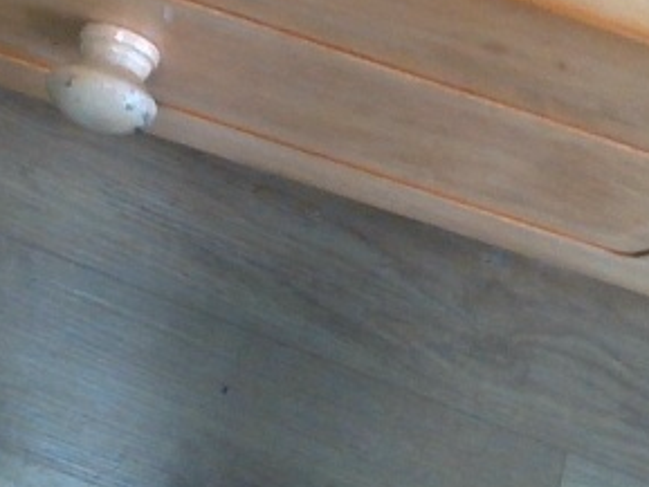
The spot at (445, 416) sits 0.53 m from the camera.
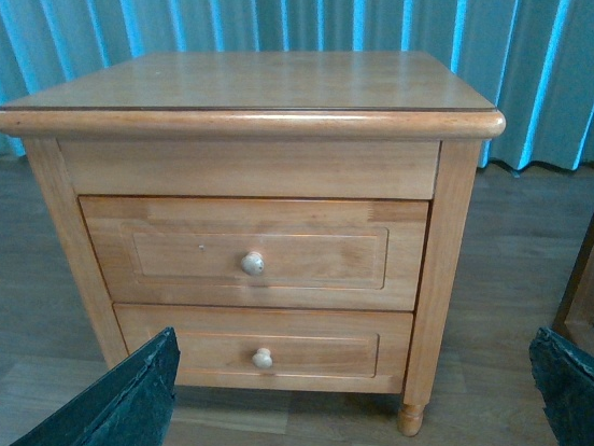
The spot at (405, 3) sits 1.24 m from the camera.
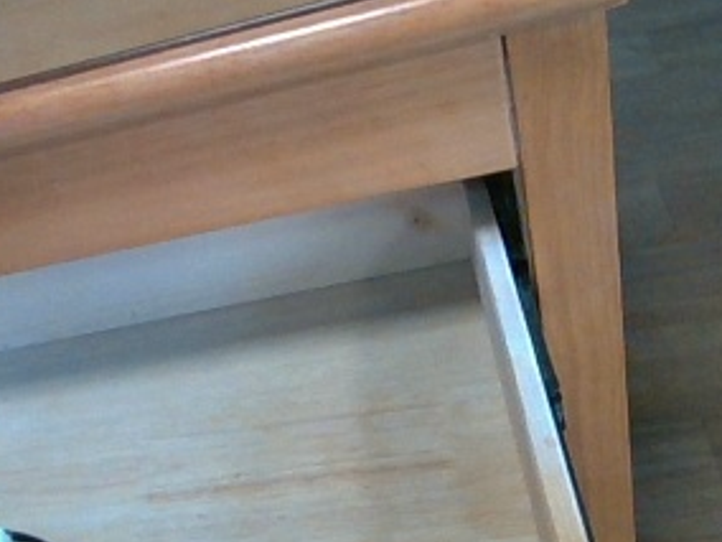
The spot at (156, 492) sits 0.46 m from the camera.
